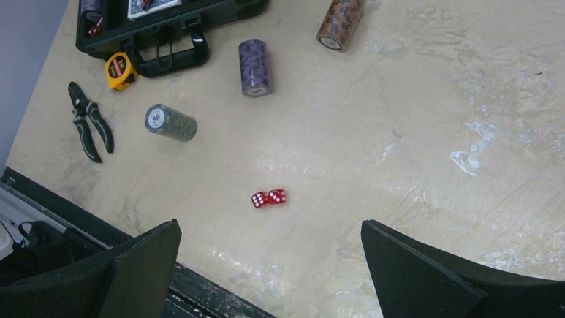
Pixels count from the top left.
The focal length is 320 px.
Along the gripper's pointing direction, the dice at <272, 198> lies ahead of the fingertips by 6.5 inches.
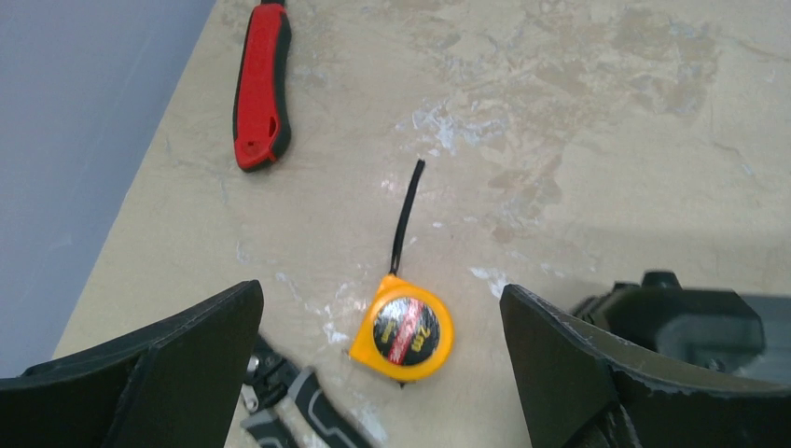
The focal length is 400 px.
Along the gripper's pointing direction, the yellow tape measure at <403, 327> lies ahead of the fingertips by 1.4 inches.
